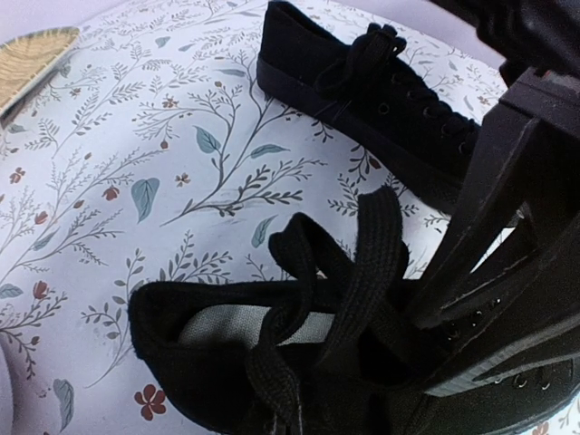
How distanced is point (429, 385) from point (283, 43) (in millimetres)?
226

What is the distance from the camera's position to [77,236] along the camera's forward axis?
0.159 metres

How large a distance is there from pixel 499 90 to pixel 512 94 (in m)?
0.363

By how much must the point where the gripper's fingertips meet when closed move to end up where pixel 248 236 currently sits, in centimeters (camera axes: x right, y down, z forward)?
(-2.2, -3.8, 7.9)

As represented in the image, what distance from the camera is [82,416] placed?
4.17 inches

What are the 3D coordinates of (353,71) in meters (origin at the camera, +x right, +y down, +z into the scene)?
(0.040, -0.085, 0.169)

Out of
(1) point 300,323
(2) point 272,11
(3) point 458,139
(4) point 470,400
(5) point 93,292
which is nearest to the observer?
(1) point 300,323

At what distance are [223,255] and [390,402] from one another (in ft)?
0.366

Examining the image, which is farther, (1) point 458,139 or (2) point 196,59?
(2) point 196,59

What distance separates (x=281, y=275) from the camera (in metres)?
0.162

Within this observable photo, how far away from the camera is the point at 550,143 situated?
0.205 feet

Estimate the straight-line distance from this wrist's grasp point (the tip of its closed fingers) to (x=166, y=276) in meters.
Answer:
0.091

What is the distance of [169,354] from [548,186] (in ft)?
0.397

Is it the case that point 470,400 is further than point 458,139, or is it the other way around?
point 458,139

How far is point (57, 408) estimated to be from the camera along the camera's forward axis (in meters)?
0.105

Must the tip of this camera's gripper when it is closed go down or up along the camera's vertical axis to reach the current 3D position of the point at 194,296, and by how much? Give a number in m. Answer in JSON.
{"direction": "up", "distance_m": 0.027}

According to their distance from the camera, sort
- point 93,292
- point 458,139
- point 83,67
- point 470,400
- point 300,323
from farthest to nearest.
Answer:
point 83,67 > point 458,139 > point 93,292 > point 470,400 > point 300,323

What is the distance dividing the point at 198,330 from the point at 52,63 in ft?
0.983

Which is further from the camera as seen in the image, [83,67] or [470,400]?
[83,67]

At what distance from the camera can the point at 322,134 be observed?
0.746 feet

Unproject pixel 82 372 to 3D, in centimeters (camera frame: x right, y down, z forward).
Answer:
(-10.4, 8.1, 11.8)

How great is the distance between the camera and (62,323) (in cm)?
13.0

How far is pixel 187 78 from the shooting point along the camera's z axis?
0.838 feet

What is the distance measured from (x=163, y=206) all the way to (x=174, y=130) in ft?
0.228

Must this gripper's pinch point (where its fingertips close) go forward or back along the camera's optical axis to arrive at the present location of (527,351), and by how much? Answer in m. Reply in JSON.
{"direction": "back", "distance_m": 0.027}

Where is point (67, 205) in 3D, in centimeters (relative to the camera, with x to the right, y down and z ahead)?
(-14.7, -0.5, 17.0)

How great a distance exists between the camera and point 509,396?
98mm
